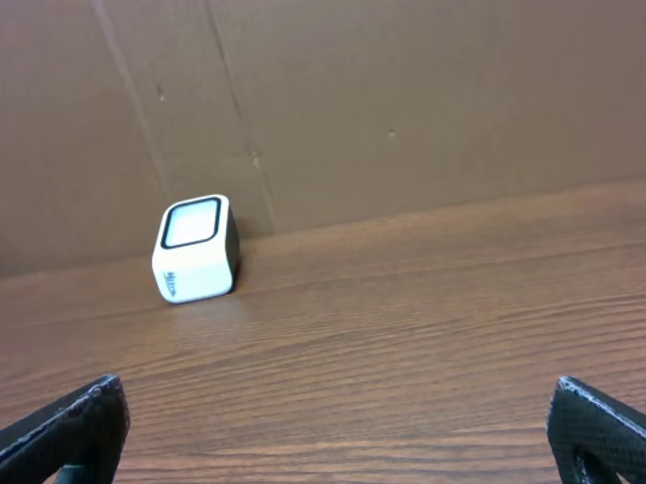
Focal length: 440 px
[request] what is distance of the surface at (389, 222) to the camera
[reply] Around 60.7 cm.
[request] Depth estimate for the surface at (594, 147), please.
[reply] Around 55.5 cm.
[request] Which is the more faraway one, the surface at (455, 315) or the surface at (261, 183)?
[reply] The surface at (261, 183).
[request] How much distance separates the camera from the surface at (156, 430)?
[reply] Around 35.1 cm.
